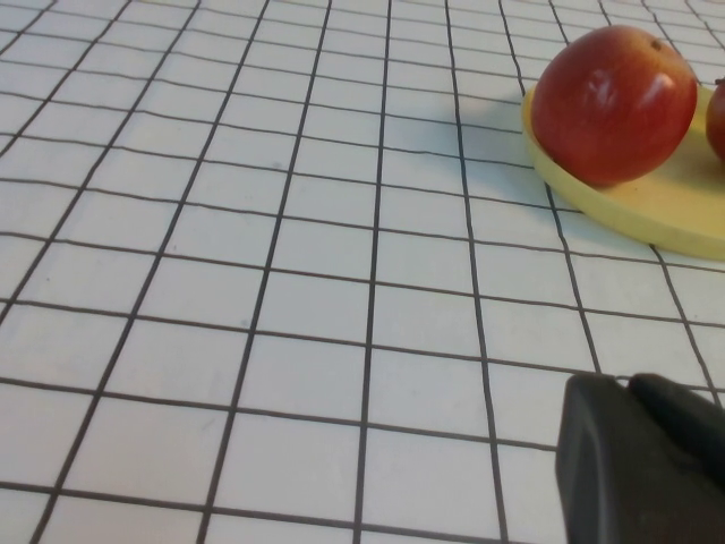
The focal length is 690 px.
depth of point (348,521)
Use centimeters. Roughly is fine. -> Approx. 22 centimeters
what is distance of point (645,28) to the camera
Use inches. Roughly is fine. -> Approx. 24 inches
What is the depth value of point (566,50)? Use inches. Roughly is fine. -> Approx. 15 inches
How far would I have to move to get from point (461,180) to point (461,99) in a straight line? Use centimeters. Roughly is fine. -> Approx. 10 centimeters
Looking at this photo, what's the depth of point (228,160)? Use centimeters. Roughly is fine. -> Approx. 37 centimeters
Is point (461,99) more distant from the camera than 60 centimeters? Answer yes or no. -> No
